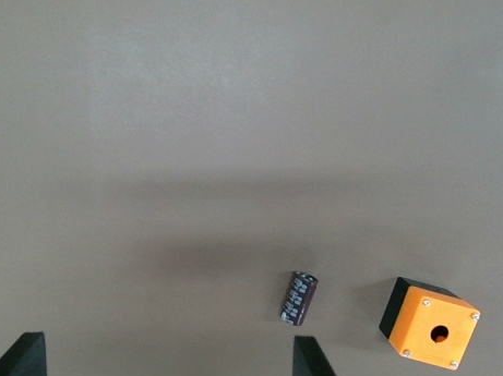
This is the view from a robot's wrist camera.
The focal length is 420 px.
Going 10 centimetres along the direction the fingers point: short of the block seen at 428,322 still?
yes
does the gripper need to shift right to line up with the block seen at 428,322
yes
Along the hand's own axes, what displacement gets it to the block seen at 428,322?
right by 27.7 centimetres, then down by 12.8 centimetres, then forward by 30.7 centimetres
